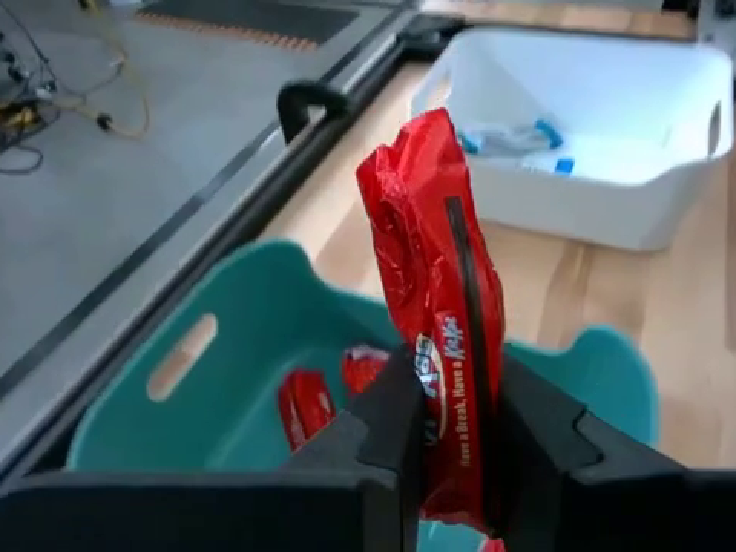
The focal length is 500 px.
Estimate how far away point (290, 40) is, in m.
2.655
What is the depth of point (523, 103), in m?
0.416
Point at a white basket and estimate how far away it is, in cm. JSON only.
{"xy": [634, 94], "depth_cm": 37.5}
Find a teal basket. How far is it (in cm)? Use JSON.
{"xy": [289, 321], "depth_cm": 27.8}
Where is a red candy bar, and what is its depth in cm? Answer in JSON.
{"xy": [305, 407], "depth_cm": 25.7}
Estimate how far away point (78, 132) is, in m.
2.221
